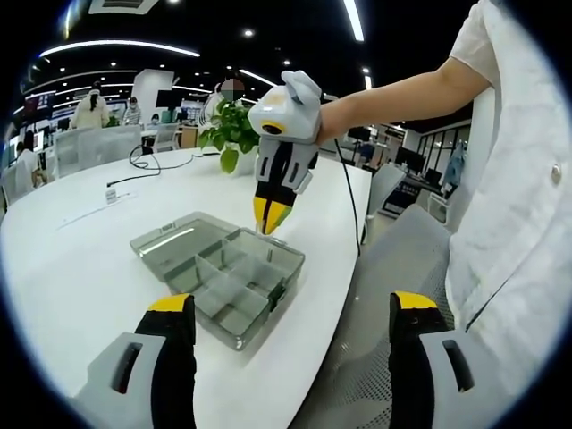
the point at (182, 331) z-depth (m) = 0.063
shallower of the point at (224, 65) and the point at (307, 95) = point at (307, 95)
lens-to-point at (334, 163) distance (m) = 1.667
the point at (281, 69) camera range (m) = 3.749
